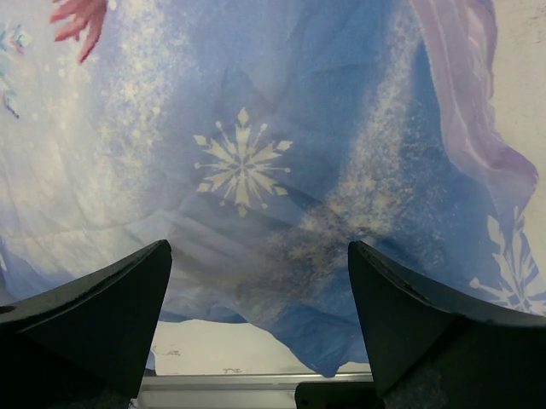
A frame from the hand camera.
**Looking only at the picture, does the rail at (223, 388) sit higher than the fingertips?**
no

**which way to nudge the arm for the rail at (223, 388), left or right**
left

